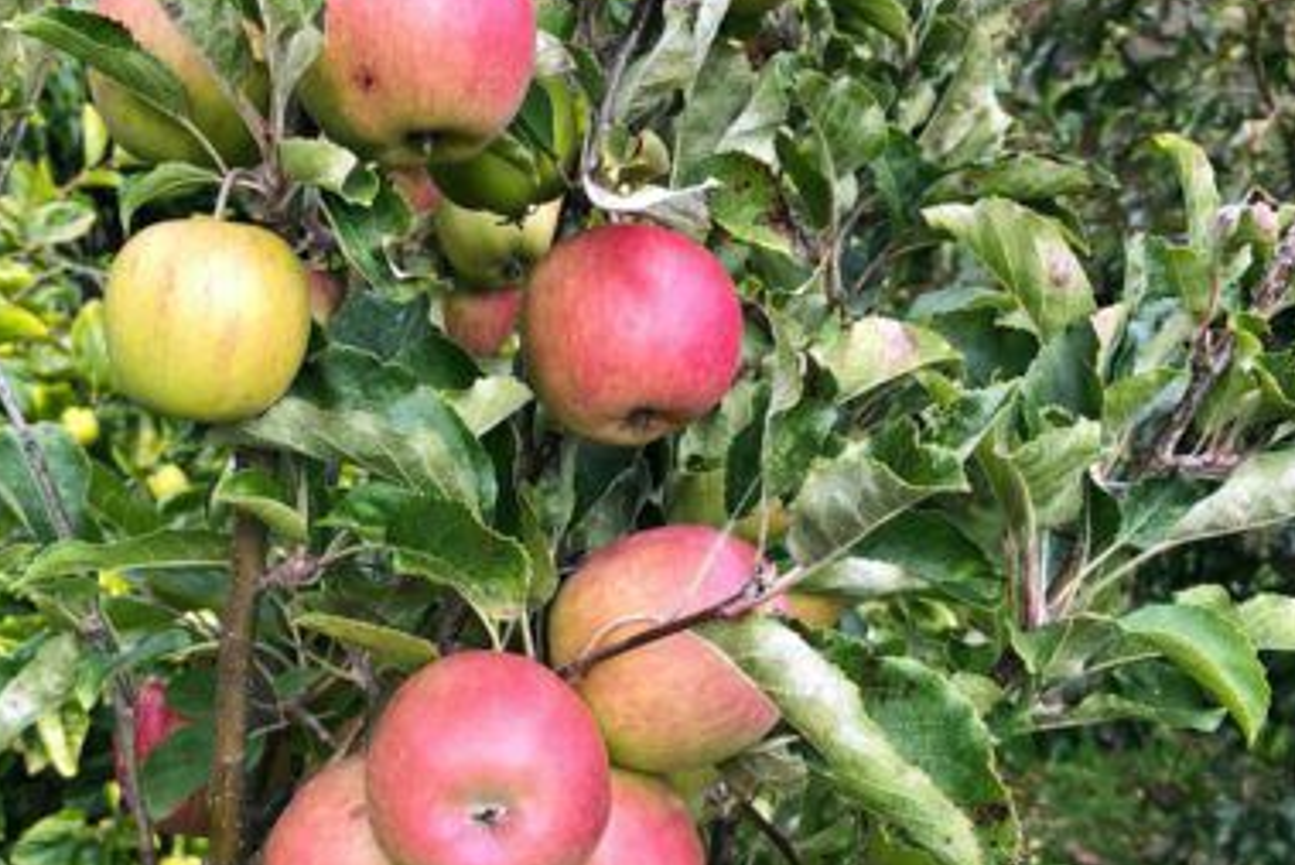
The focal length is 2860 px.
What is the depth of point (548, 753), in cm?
82.6
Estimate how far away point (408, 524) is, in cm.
85.7
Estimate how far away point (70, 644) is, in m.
0.978
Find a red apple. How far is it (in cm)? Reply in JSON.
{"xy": [486, 781], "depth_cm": 81.5}
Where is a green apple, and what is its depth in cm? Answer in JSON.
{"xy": [206, 319], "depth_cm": 83.4}
